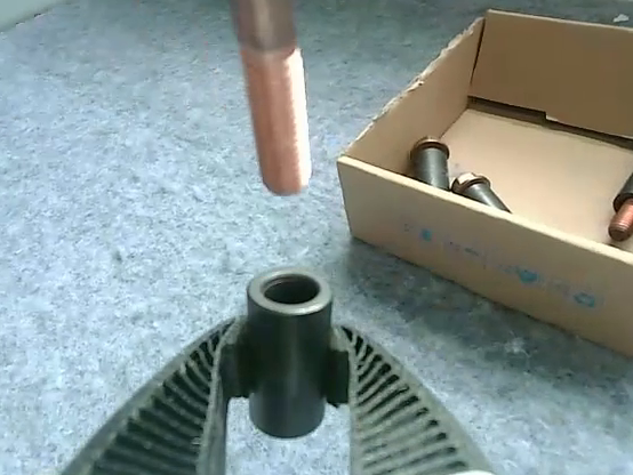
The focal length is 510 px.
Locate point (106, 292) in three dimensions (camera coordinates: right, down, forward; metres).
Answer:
(-0.108, 0.029, 0.268)

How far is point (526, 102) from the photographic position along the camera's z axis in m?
0.297

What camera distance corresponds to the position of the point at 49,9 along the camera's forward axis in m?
0.592

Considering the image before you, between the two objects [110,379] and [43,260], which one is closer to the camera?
[110,379]

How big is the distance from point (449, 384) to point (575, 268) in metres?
0.064

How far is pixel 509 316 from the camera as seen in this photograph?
21.8 centimetres

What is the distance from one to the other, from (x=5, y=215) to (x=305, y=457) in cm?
25.5

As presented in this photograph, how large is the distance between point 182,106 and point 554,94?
0.836 ft

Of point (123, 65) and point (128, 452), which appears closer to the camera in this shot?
point (128, 452)

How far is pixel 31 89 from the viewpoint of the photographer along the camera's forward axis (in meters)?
0.452

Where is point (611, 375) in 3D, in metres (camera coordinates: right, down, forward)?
(0.111, 0.052, 0.194)

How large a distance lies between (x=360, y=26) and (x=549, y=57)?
0.621 feet

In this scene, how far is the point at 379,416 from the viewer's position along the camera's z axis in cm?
9.2

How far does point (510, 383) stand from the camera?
199mm

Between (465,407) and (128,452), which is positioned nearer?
(128,452)

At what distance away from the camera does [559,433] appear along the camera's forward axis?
0.183 metres

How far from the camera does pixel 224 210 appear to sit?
0.974 ft
